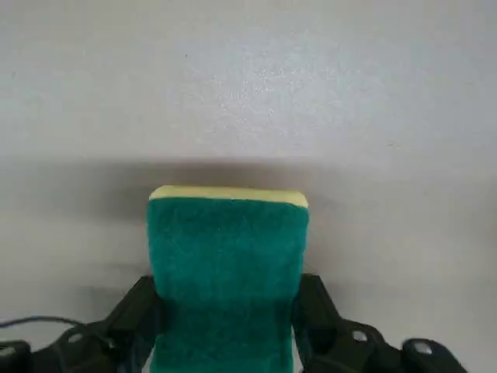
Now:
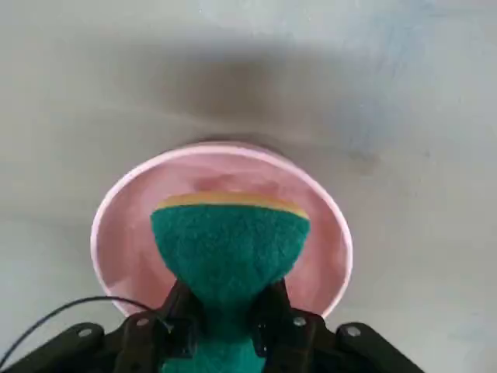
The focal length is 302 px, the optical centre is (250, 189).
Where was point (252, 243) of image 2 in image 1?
moved
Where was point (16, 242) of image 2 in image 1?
[441, 330]
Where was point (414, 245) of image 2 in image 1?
out of view
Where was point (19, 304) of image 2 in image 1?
out of view
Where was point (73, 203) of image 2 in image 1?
out of view
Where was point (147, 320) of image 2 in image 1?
on the gripper
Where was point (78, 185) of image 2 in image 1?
out of view
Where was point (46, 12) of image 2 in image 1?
out of view
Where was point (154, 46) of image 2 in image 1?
out of view
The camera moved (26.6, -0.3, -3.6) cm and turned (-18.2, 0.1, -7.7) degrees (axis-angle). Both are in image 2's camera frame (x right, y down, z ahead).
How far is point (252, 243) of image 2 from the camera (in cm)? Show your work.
In image 1: it moved, so can't triangulate
Depth by eye: about 12.0 cm
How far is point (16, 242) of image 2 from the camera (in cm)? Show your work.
In image 1: (441, 330)
Lens distortion: small
Corrected for the turn = (441, 330) rotated by (18.2, -0.1, 7.7) degrees = (409, 246)
Parallax in x = 409 - 16 = 393 px
Pixels from centre = 409 - 250 = 159 px
Depth = (focal length * move right - pixels from centre * move ahead) / parallax = (302 * 26.6 - 159 * (-3.6)) / 393 = (8033.2 - (-572.4)) / 393 = 8605.6 / 393 = 21.9 cm
